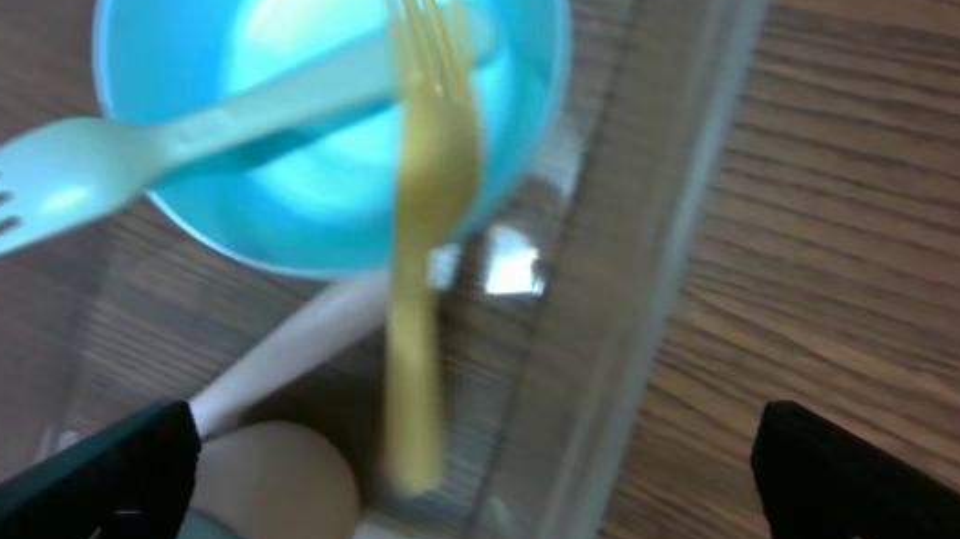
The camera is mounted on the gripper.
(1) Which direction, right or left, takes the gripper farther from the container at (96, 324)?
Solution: right
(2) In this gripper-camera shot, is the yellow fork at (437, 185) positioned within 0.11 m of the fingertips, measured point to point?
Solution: yes
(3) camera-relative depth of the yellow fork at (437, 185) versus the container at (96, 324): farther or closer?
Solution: closer
